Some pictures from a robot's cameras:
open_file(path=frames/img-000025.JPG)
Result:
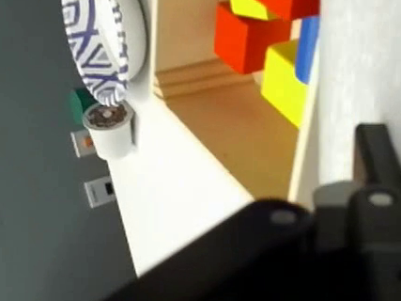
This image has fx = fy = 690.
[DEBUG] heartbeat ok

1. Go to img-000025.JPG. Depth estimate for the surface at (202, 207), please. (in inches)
approx. 25.3 inches
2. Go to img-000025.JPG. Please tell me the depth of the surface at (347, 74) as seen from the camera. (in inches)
approx. 6.1 inches
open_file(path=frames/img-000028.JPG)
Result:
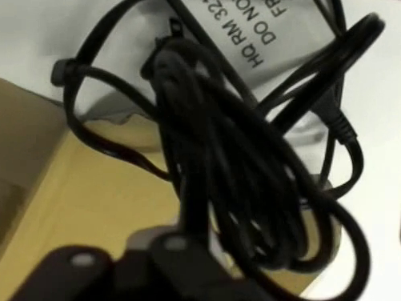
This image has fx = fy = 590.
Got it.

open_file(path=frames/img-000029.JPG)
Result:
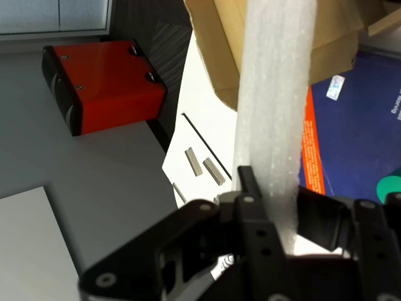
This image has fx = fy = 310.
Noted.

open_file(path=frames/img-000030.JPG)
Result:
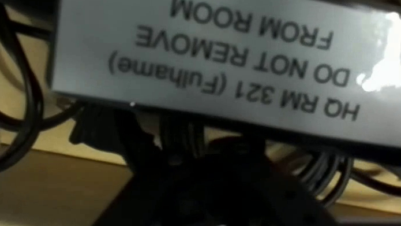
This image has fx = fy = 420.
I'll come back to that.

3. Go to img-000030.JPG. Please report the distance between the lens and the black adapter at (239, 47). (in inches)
approx. 4.3 inches
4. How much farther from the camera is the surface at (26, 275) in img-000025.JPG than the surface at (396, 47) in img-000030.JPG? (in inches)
68.2 inches
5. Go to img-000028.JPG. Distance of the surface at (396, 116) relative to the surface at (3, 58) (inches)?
approx. 7.5 inches
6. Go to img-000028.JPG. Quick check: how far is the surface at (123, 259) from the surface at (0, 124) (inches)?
approx. 5.4 inches
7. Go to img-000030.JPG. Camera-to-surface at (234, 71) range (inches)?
approx. 4.4 inches
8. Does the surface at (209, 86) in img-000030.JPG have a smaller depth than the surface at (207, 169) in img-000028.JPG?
yes
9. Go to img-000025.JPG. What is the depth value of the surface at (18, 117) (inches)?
approx. 73.1 inches
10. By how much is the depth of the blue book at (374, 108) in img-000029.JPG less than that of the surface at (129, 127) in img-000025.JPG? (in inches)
17.3 inches
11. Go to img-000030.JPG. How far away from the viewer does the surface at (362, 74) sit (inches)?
approx. 4.3 inches
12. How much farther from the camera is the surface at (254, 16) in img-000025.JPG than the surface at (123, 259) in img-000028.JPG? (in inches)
8.6 inches
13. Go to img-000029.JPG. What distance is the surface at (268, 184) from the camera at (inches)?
approx. 5.7 inches
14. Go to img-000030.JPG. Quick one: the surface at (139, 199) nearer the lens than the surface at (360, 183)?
yes
